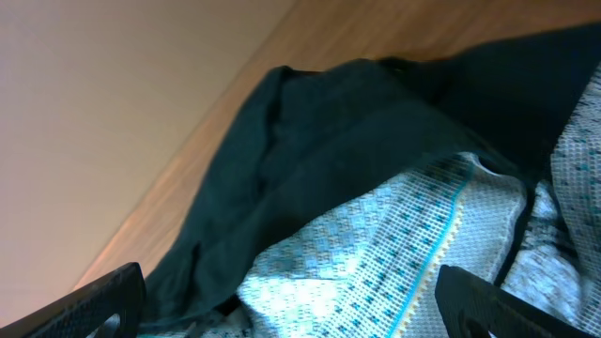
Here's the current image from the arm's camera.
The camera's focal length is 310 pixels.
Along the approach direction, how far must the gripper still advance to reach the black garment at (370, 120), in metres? About 0.043 metres along the axis.
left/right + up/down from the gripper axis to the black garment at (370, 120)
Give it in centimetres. It's 2.8 centimetres right and 3.9 centimetres up in the gripper's frame.
